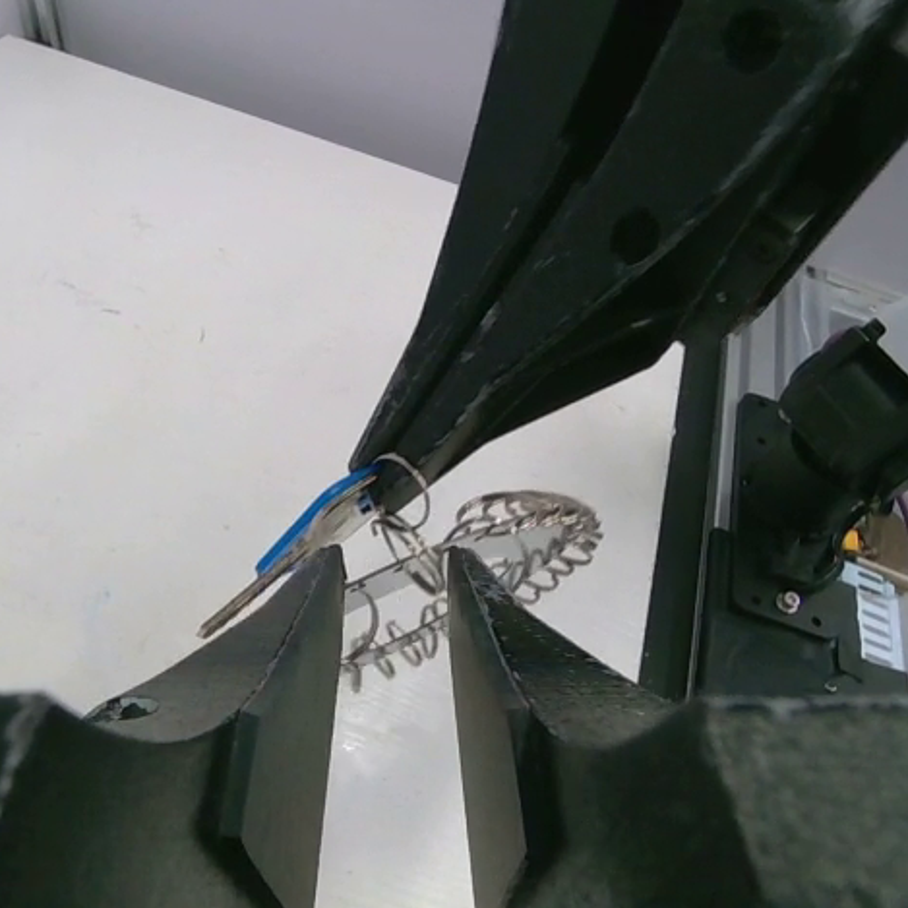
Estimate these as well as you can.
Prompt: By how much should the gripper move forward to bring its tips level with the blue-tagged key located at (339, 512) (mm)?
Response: Something like 19 mm.

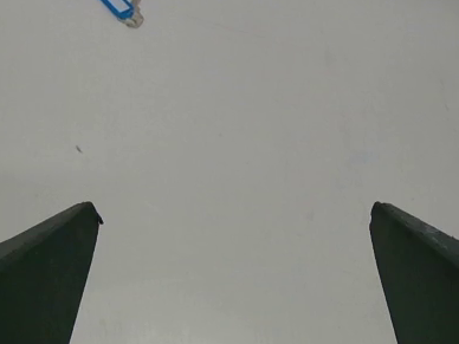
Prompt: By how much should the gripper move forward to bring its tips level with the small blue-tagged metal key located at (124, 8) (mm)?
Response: Something like 317 mm.

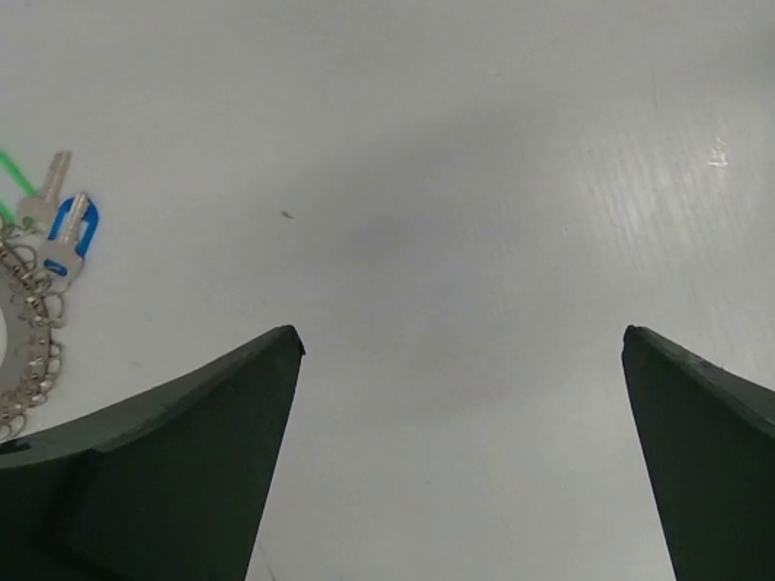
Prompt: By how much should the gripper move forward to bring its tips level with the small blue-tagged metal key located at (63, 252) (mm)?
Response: Something like 132 mm.

